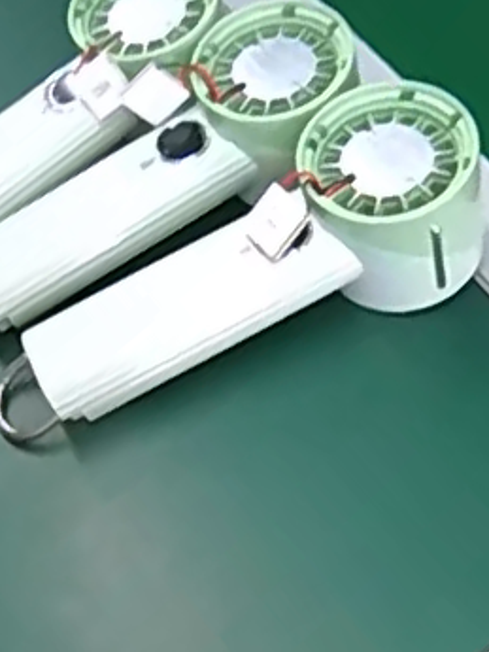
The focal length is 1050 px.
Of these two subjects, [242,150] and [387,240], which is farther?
[242,150]

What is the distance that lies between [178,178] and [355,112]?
2.82 inches

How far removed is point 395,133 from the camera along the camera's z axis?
0.372 m

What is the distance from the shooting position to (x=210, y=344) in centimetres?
37.3

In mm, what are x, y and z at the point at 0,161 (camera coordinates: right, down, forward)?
(-98, -66, 421)

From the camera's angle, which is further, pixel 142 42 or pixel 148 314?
pixel 142 42

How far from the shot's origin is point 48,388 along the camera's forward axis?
0.366m

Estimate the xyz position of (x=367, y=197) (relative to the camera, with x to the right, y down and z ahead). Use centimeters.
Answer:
(4.2, -4.4, 36.0)

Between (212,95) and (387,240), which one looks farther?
(212,95)

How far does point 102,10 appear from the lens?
1.395 feet

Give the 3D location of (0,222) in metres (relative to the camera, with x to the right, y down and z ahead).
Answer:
(-0.095, -0.041, 0.409)

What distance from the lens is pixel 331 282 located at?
0.379 meters

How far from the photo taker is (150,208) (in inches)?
15.69

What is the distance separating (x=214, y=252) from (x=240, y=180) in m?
0.039

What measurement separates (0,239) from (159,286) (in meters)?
0.072

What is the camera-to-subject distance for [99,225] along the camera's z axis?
39.9cm

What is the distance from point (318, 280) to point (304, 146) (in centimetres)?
4.8

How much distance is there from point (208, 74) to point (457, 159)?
0.103m

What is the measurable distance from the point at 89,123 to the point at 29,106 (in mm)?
28

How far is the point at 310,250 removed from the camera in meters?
0.366

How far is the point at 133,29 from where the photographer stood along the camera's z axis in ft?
1.387
